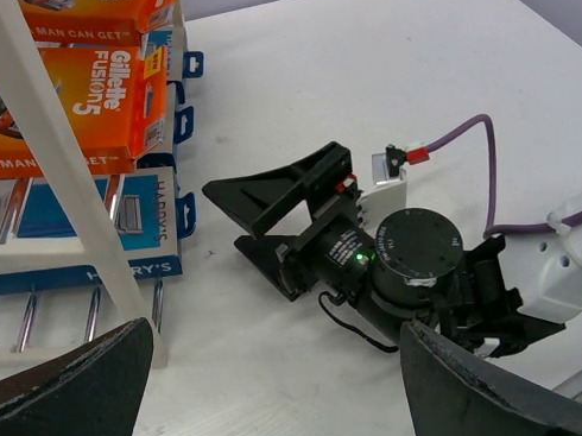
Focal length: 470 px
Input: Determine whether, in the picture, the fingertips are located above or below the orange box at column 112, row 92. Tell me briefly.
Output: In the picture, the fingertips are below the orange box at column 112, row 92.
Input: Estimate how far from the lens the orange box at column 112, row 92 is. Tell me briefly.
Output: Somewhere near 30.2 cm.
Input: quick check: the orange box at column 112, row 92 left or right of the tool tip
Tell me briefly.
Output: Confirmed: left.
